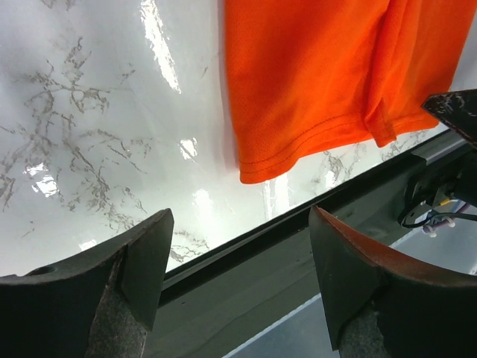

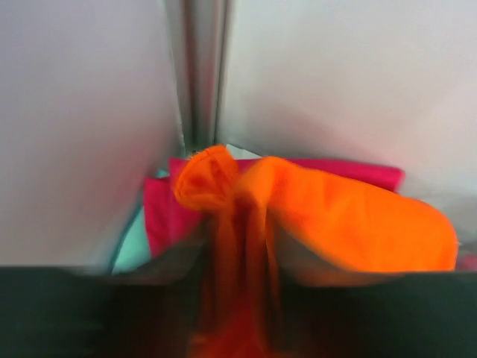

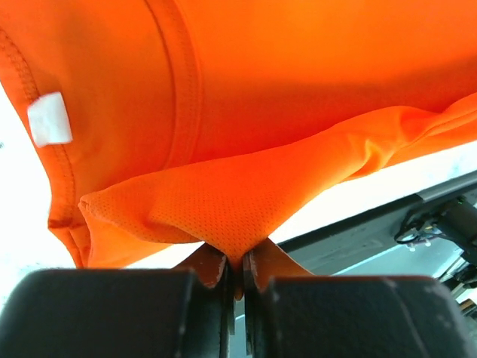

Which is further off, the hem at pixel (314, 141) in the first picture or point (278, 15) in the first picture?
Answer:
The hem at pixel (314, 141) in the first picture.
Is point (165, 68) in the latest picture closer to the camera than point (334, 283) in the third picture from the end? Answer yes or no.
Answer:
No.
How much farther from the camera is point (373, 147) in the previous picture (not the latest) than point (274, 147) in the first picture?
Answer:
0.068 metres.
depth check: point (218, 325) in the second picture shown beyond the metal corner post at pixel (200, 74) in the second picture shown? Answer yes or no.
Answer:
No.
